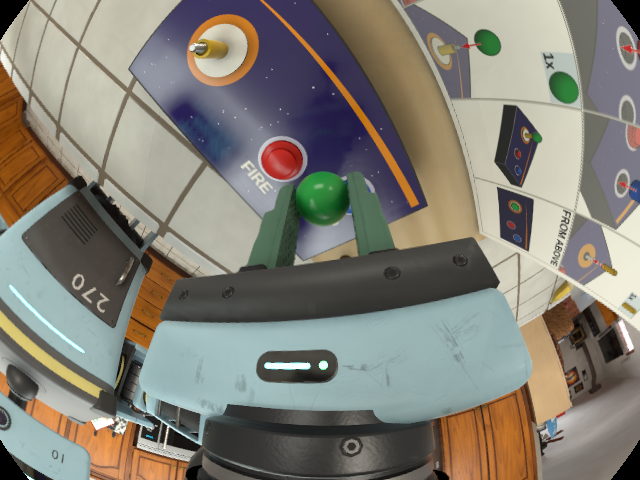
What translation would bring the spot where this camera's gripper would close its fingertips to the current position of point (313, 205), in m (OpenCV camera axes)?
(-0.006, 0.013, -0.022)

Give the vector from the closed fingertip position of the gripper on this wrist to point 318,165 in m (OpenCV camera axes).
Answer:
(-0.003, -0.029, 0.033)

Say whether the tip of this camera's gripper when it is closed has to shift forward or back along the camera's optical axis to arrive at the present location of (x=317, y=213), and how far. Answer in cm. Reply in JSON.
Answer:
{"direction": "back", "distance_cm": 2.0}

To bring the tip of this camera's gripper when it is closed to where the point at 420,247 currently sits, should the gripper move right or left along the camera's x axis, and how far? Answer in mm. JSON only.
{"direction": "right", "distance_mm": 28}

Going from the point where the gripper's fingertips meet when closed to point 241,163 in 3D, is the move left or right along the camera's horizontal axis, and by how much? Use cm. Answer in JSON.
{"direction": "left", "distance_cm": 7.0}

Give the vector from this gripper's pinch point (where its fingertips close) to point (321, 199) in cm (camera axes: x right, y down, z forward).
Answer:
(-0.1, 1.0, -2.4)

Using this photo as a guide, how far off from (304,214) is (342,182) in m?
0.03

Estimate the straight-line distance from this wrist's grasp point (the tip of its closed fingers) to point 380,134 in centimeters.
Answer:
6.9

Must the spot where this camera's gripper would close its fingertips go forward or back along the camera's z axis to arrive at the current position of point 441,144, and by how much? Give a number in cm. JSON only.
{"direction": "forward", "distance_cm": 6.4}

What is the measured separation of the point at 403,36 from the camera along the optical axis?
0.14m

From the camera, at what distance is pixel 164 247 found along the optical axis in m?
1.69

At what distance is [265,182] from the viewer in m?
0.19

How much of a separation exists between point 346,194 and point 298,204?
1.15 inches

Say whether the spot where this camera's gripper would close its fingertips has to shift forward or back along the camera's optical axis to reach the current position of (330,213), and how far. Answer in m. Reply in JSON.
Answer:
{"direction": "back", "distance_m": 0.020}

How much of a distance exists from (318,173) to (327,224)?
3.1cm

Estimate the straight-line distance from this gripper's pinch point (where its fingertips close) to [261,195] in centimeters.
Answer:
7.8

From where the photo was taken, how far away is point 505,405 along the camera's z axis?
3.336 feet

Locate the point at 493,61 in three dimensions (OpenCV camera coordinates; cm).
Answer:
(13.3, -13.7, 9.8)

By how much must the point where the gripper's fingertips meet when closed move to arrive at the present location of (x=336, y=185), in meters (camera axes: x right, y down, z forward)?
(0.007, 0.001, -0.022)

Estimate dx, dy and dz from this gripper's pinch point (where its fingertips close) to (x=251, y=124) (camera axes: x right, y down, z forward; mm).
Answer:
(-56, -59, 9)
